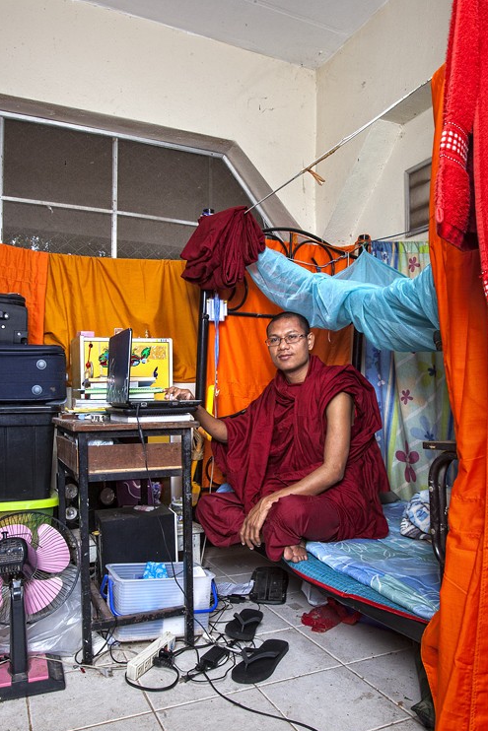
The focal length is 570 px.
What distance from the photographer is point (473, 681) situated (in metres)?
1.14

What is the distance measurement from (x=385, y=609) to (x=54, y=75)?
3389 millimetres

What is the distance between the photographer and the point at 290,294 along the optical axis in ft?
10.1

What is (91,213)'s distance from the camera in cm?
367

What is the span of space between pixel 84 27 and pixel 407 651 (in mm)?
3820

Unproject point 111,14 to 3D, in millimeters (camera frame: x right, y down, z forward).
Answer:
(-831, -2205, 3663)

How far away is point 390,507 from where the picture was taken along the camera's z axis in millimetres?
3045

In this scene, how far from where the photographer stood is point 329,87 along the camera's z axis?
4167 millimetres

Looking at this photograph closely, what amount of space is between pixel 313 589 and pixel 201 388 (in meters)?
1.24

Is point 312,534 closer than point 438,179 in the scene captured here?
No

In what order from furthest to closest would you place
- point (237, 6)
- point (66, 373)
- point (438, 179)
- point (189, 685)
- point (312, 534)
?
point (237, 6), point (66, 373), point (312, 534), point (189, 685), point (438, 179)

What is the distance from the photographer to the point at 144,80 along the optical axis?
3728 millimetres

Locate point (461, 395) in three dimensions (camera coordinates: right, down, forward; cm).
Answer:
(46, 6, 122)

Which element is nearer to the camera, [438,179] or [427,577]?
[438,179]

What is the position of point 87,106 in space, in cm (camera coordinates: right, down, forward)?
(-96, -158, 354)

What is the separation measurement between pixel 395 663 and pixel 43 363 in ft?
6.31

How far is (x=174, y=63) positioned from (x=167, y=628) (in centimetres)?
344

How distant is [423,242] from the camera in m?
3.28

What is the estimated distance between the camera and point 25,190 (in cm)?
351

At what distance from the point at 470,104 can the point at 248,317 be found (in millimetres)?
2405

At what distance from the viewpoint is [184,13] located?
146 inches

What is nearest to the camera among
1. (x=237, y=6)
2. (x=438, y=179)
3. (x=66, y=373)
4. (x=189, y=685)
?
(x=438, y=179)
